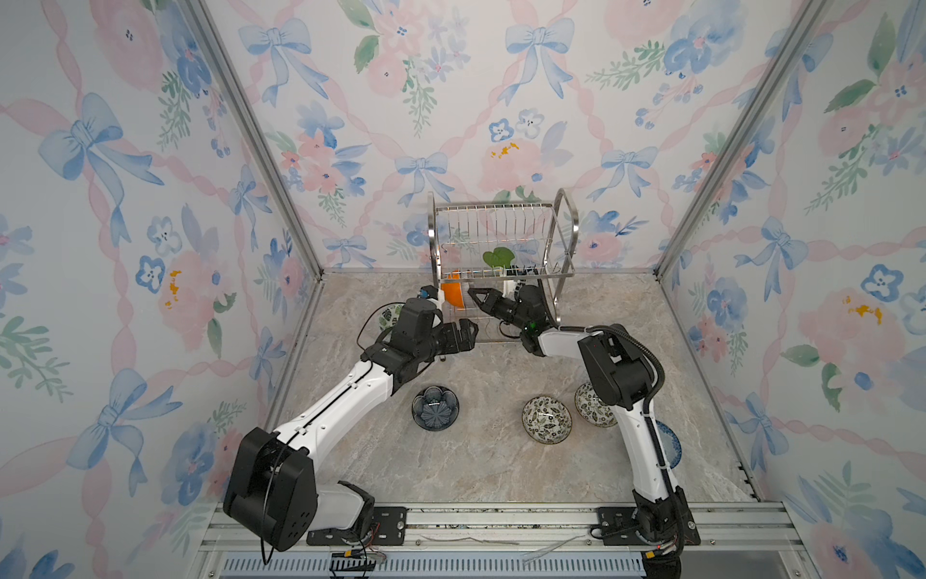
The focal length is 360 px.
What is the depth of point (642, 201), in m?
1.066
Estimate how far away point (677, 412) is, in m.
0.918
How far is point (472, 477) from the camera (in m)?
0.820
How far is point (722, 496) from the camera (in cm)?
79.5
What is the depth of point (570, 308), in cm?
113.9
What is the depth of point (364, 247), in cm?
119.9
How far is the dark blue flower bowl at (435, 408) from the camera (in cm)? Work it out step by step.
Opposite edges: (435, 384), (435, 431)
True span ≈ 11.1 cm
Span in pixels = 431 − 384 = 47 px
Depth = focal length × true span ÷ span in pixels = 360 × 11.1 ÷ 47 = 85.0 cm
